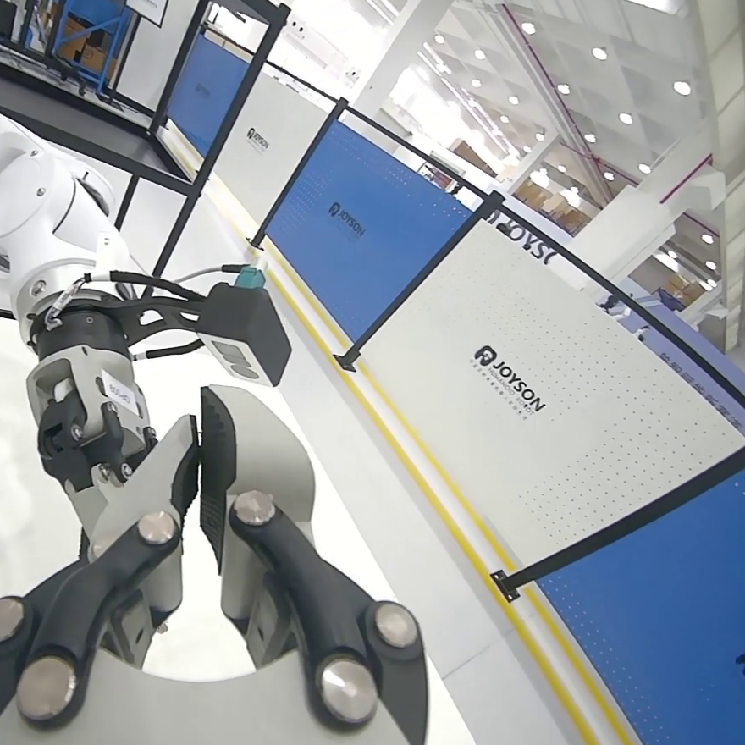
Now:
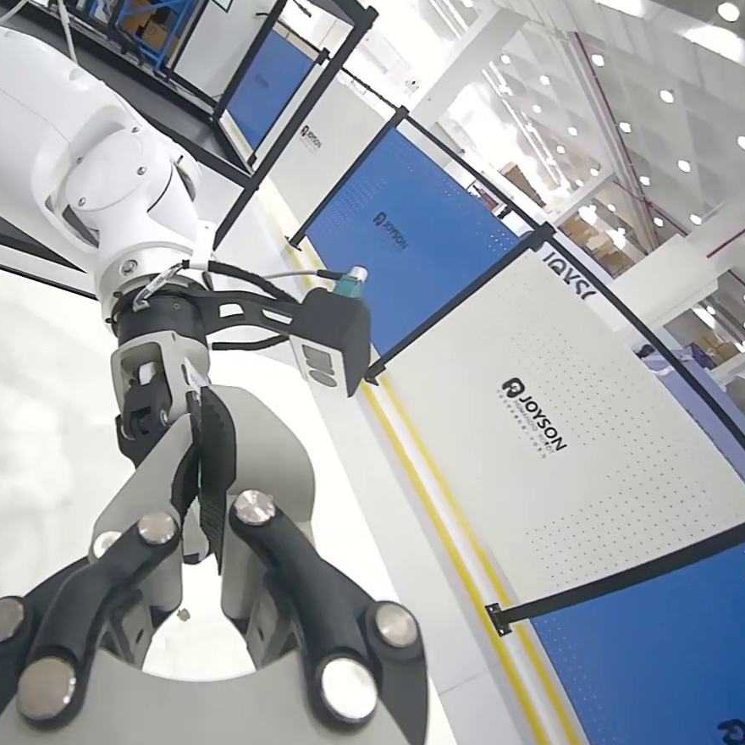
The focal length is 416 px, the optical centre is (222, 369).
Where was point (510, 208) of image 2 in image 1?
[460, 184]
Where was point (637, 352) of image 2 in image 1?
[602, 305]
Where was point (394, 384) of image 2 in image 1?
[371, 369]
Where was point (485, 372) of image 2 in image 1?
[457, 345]
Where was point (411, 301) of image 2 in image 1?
[377, 285]
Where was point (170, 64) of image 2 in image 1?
[112, 85]
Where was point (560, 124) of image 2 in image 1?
[501, 94]
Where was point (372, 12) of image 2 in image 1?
[285, 8]
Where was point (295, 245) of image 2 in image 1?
[256, 246]
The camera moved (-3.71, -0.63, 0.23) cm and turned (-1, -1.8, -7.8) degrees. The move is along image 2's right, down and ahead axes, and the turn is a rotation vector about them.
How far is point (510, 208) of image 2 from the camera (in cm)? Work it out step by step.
Match in image 1: (460, 184)
Lens distortion: small
Without the rotation = (460, 184) rotated by (1, 1.8, 7.8) degrees = (504, 207)
Parallax in x = 504 - 510 = -6 px, too small to triangulate
Estimated depth: about 152.6 cm
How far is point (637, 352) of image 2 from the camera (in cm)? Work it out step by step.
Match in image 1: (602, 305)
Lens distortion: too large to triangulate
Estimated depth: about 126.3 cm
